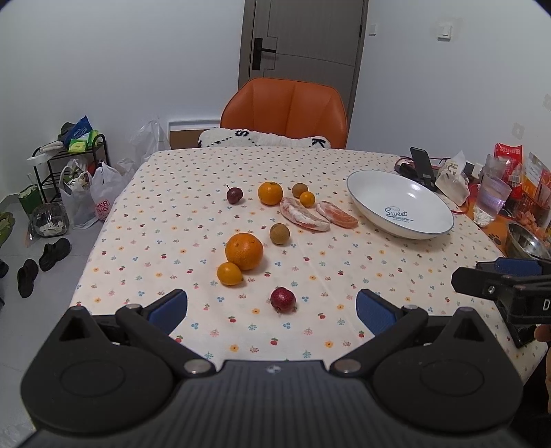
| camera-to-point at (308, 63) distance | 1.533 m |
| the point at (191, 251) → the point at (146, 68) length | 1.693 m |
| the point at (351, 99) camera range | 1.748 m |
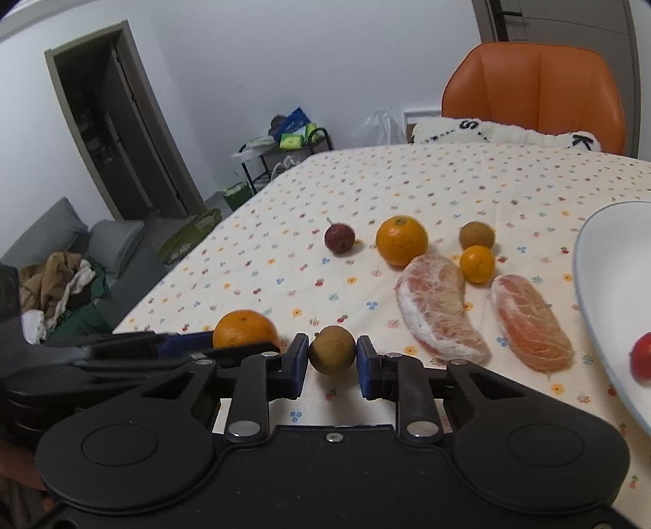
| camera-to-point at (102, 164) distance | 2.746 m |
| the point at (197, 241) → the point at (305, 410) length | 2.280 m |
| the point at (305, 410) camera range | 0.157 m |
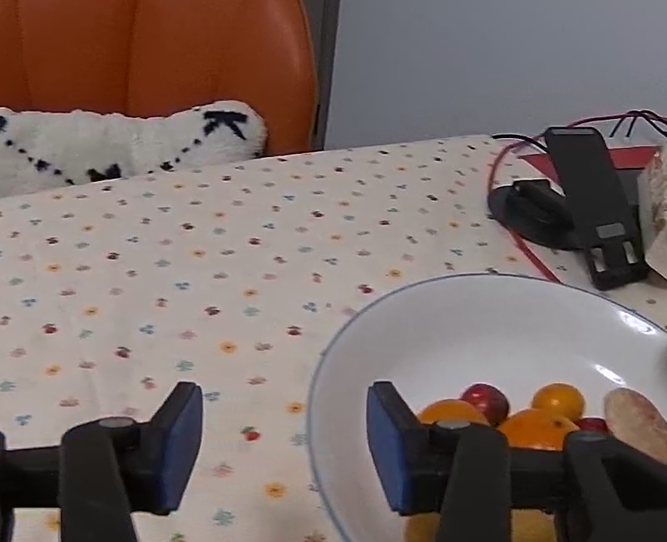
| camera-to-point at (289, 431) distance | 0.268 m |
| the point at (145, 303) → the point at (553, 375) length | 0.218 m |
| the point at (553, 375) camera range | 0.296 m |
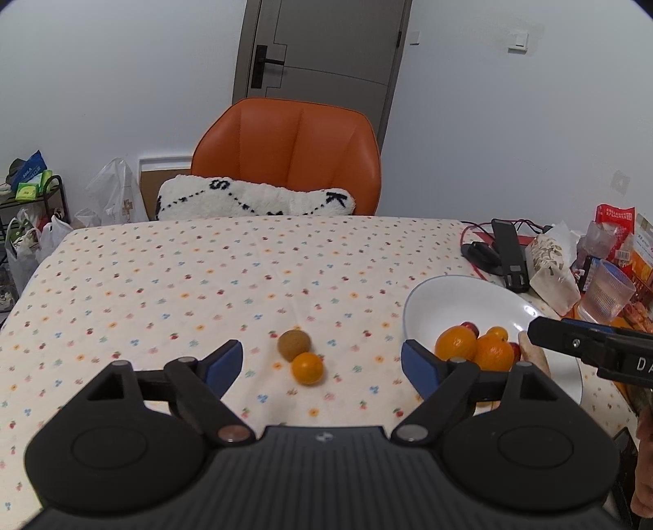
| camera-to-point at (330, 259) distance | 0.382 m |
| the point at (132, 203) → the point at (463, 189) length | 1.528 m |
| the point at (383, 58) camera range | 1.379 m |
